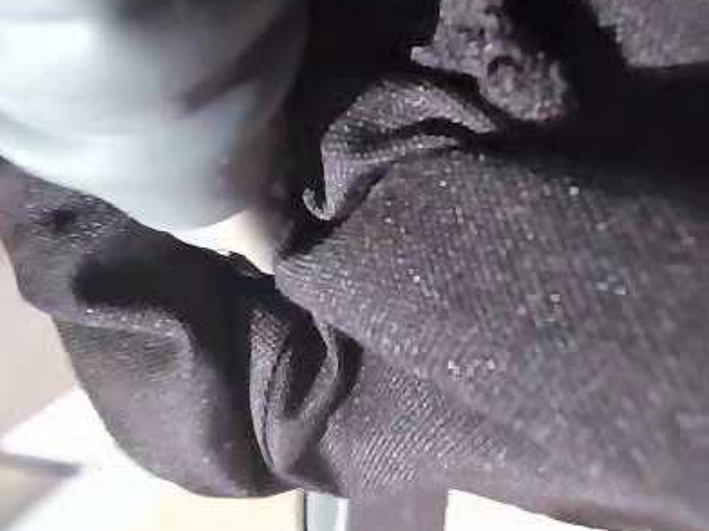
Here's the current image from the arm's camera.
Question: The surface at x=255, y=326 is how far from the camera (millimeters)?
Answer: 96mm.

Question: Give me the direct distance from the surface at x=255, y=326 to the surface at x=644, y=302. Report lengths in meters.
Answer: 0.058m.

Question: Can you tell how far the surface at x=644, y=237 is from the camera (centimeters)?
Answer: 7.0cm.

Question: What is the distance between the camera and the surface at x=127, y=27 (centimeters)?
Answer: 5.8cm.

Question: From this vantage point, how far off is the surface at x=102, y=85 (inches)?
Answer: 2.4in.

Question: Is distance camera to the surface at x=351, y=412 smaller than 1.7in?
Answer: No.

